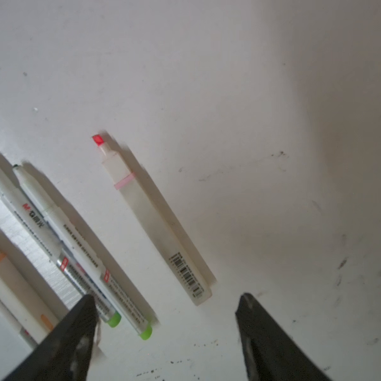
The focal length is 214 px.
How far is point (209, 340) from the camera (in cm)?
16.1
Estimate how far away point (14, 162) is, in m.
0.121
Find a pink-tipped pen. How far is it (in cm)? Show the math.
Pixel: (152, 223)
Edges: (93, 136), (205, 299)
Size in the image = sqrt((205 - 93)**2 + (299 - 136)**2) = 198 px
True size ~ 12.1 cm
Depth = focal length * true size / size in the image = 214 * 12.1 / 198 = 13.1 cm
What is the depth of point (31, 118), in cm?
11.7
